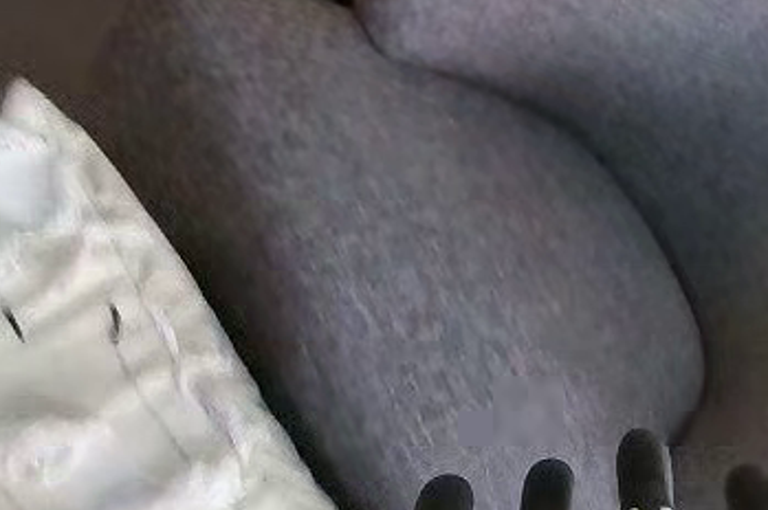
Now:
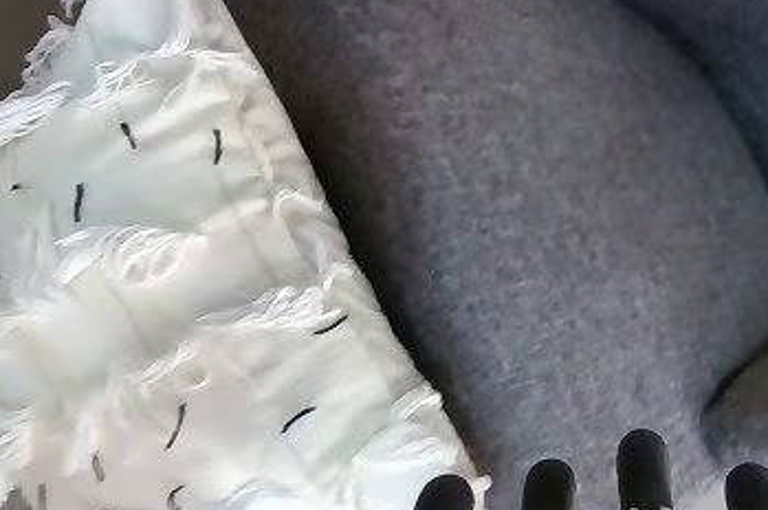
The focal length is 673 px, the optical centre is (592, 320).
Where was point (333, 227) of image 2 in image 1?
[245, 384]
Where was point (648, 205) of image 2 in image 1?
[563, 313]
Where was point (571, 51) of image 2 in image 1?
[476, 168]
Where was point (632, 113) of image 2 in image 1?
[540, 220]
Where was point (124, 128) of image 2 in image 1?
[7, 316]
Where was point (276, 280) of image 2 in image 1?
[187, 457]
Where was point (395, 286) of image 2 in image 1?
[310, 428]
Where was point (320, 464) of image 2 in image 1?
out of view
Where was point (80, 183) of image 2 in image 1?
out of view
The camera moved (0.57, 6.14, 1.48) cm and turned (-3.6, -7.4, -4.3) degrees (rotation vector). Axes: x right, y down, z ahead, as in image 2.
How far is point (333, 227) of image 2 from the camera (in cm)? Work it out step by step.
In image 1: (245, 384)
Lens distortion: small
Corrected for the turn = (245, 384) rotated by (3.6, 7.4, 4.3) degrees = (347, 318)
Parallax in y = 318 - 227 = 91 px
Pixels from centre = 318 - 320 = -2 px
Depth = (focal length · move down - pixels from centre · move ahead) / parallax = (673 · 6.14 - (-2) · 1.48) / 91 = (4132.22 - (-2.96)) / 91 = 4135.18 / 91 = 45.4 cm
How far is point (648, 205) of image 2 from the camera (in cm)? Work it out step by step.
In image 1: (563, 313)
Lens distortion: small
Corrected for the turn = (563, 313) rotated by (3.6, 7.4, 4.3) degrees = (652, 272)
Parallax in y = 272 - 205 = 67 px
Pixels from centre = 272 - 320 = -48 px
Depth = (focal length · move down - pixels from centre · move ahead) / parallax = (673 · 6.14 - (-48) · 1.48) / 67 = (4132.22 - (-71.04)) / 67 = 4203.26 / 67 = 62.7 cm
